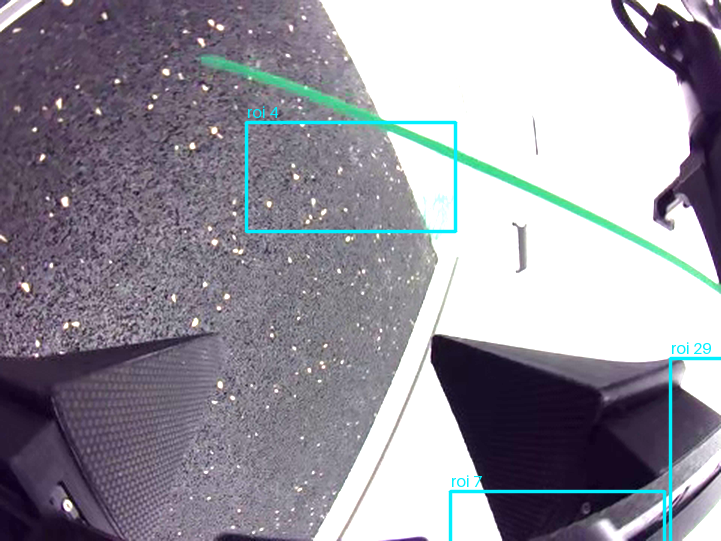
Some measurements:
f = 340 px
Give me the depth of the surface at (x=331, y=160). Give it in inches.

12.8 in

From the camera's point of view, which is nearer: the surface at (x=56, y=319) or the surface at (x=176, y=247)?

the surface at (x=56, y=319)

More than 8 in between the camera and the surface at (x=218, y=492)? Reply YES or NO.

YES

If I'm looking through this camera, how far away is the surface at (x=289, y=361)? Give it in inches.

12.2 in

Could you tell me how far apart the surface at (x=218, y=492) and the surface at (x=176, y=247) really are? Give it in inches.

8.9 in

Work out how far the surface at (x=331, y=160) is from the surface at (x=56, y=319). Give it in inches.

10.9 in

